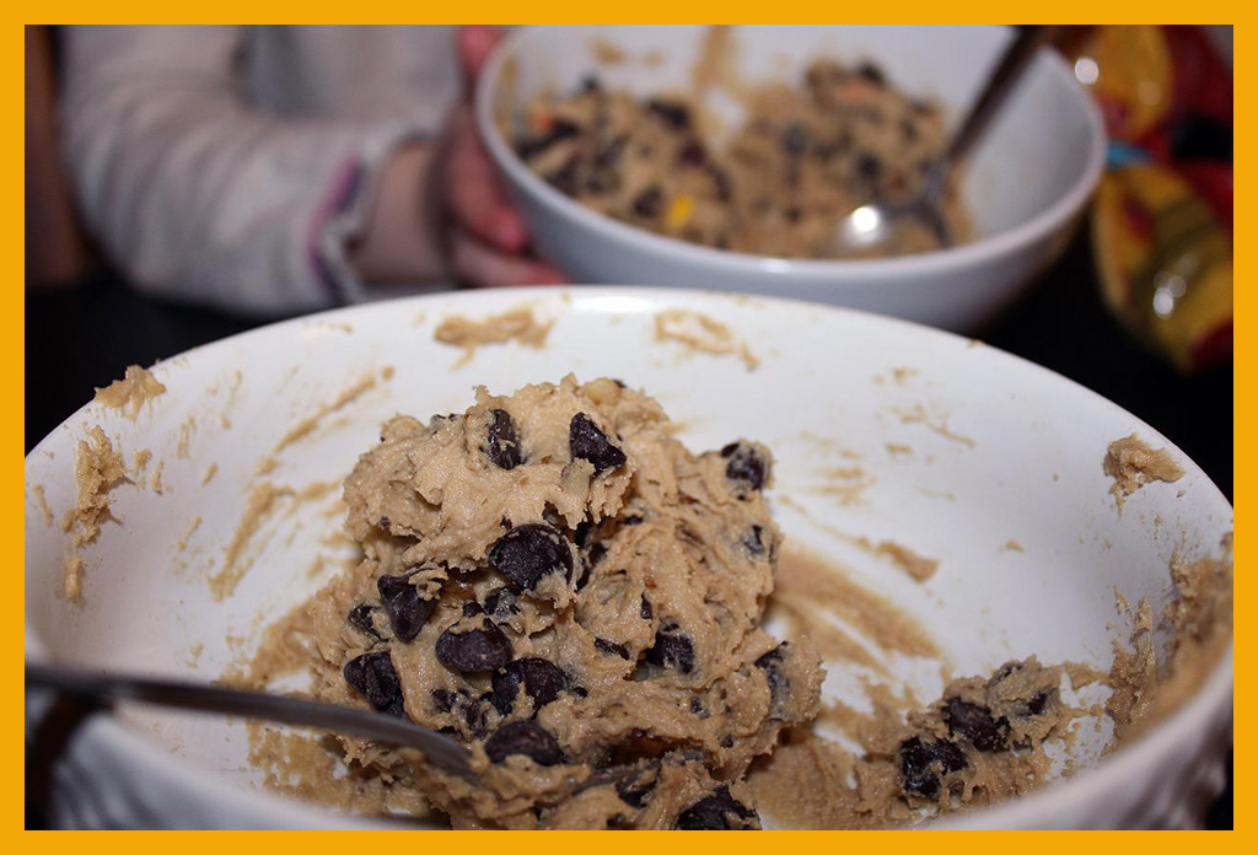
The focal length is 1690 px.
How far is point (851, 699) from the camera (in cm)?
36.0
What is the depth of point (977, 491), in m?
0.350
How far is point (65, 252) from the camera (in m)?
0.616
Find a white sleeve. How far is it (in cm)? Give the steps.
Position in the image: (213, 172)
Opposite edges: (64, 66), (361, 283)
Size in the image = √((361 − 64)² + (283 − 66)²) = 368 px
Physical size ≈ 12.4 cm
Distance = focal length × physical size ÷ size in the image = 1690 × 12.4 ÷ 368 = 56.9 cm
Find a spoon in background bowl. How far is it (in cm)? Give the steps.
Position in the image: (942, 167)
Opposite edges: (861, 253), (1053, 27)
Size in the image = √((1053 − 861)² + (253 − 27)²) = 297 px
Physical size ≈ 8.8 cm
Distance = focal length × physical size ÷ size in the image = 1690 × 8.8 ÷ 297 = 50.1 cm
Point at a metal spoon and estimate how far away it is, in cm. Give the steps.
Position in the image: (257, 708)
Opposite edges: (27, 671), (468, 753)
Size in the image = √((468 − 27)² + (753 − 671)²) = 449 px
Physical size ≈ 6.9 cm
Distance = focal length × physical size ÷ size in the image = 1690 × 6.9 ÷ 449 = 26.0 cm
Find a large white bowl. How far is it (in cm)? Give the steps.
Position in the image: (713, 402)
Opposite edges: (25, 533), (1222, 506)
Size in the image = √((1222 − 25)² + (533 − 506)²) = 1197 px
Physical size ≈ 24.2 cm
Distance = focal length × physical size ÷ size in the image = 1690 × 24.2 ÷ 1197 = 34.2 cm
